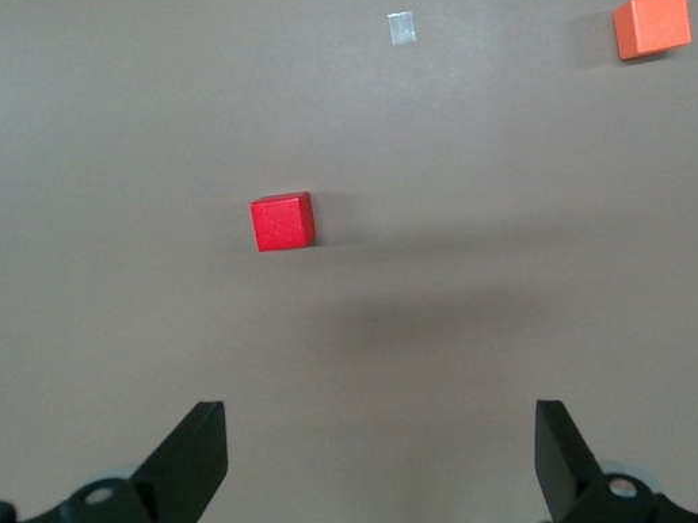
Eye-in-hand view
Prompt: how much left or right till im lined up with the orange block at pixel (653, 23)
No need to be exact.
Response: Right by 0.23 m

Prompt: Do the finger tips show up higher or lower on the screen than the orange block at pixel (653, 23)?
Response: Lower

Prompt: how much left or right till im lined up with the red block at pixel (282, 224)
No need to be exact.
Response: Left by 0.12 m

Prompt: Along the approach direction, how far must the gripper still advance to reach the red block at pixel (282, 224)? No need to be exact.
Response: 0.34 m

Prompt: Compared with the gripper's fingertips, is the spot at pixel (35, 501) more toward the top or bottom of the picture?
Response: Bottom

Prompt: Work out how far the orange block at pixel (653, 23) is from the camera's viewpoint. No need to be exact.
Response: 0.47 m

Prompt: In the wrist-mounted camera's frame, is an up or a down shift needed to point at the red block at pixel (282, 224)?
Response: Up

